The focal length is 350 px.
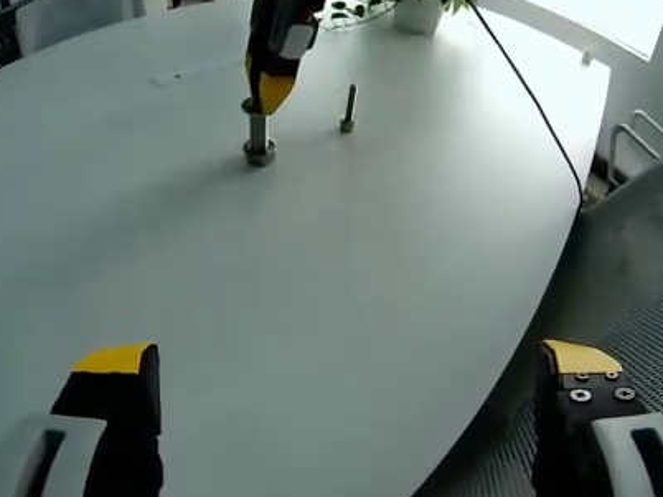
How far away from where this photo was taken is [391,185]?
1.135ft

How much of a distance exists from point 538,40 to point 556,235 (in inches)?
54.08

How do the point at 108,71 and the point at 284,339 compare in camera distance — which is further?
the point at 108,71

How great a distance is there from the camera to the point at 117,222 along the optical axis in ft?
0.897

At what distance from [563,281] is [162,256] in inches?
14.46

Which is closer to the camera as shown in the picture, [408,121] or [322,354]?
[322,354]

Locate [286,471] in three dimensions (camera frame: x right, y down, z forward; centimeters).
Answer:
(-2.6, 13.0, 17.2)

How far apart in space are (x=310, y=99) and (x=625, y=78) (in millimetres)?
2217

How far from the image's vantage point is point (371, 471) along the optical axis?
0.578 feet

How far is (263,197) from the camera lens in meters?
0.315

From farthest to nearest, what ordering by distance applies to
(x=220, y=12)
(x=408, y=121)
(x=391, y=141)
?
(x=220, y=12)
(x=408, y=121)
(x=391, y=141)

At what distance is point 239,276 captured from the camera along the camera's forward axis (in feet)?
0.844

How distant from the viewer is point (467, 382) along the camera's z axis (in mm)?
218

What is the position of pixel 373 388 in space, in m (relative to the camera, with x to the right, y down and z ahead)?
(0.026, 0.091, 0.212)

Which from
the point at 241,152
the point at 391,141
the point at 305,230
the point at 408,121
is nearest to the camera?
the point at 305,230

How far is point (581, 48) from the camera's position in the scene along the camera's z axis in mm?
1504

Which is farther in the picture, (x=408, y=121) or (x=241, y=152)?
(x=408, y=121)

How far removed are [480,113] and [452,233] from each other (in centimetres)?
30.6

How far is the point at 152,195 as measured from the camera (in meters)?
0.301

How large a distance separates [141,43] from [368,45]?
0.520m

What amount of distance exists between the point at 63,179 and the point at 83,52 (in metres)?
0.546

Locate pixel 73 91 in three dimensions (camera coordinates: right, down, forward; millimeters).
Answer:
(-450, -248, 434)

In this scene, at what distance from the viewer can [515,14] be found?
5.482 ft
